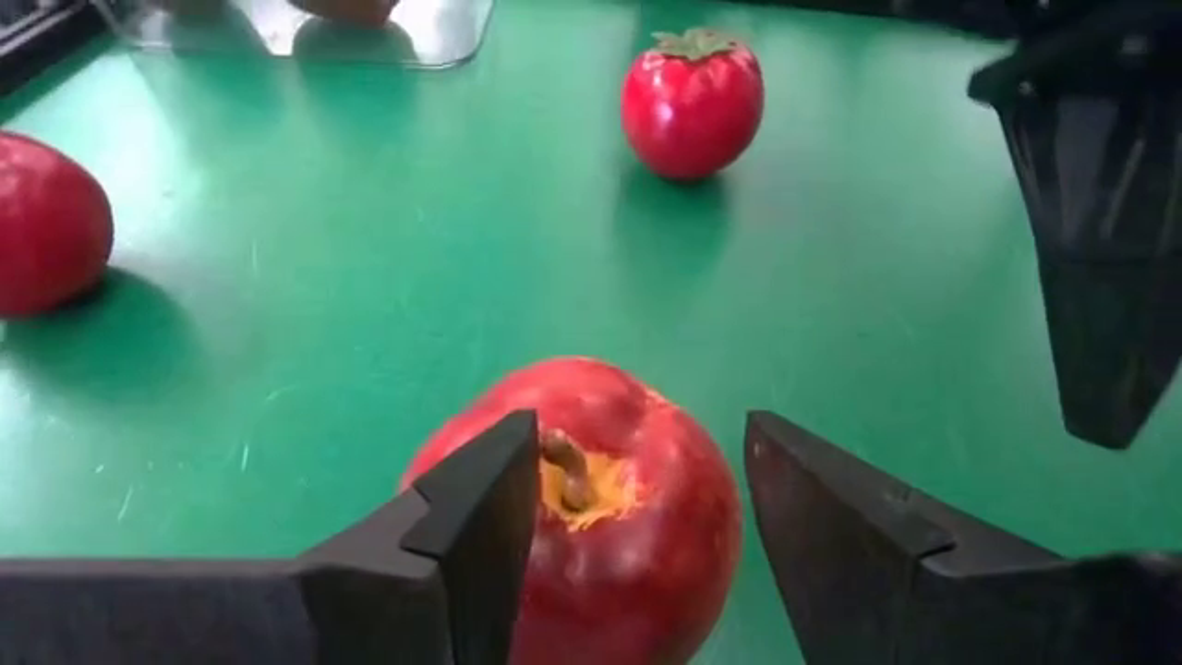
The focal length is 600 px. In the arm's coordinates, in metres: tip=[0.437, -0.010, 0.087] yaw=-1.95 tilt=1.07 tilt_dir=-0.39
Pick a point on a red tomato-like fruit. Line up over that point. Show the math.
Red tomato-like fruit: pixel (691, 104)
Going straight down, the gripper lands at: (619, 606)
Error right in the image ≈ 0.033 m
Error up in the image ≈ 0.197 m
Image right, in the arm's axes = (cos(yaw), sin(yaw)) = (cos(-1.95), sin(-1.95)) = (-0.370, -0.929)
Image up, in the arm's axes = (-sin(yaw), cos(yaw)) = (0.929, -0.370)
Move = error right × image right + error up × image up = 0.033 × (-0.370, -0.929) + 0.197 × (0.929, -0.370) = (0.171, -0.104) m
Goal = tip + move = (0.437, -0.010) + (0.171, -0.104) = (0.608, -0.114) m
Distance to move = √(0.171² + (-0.104)²) = 0.200 m
Lined up to begin with (within 0.02 m)? 0.200 ≥ 0.02, so no
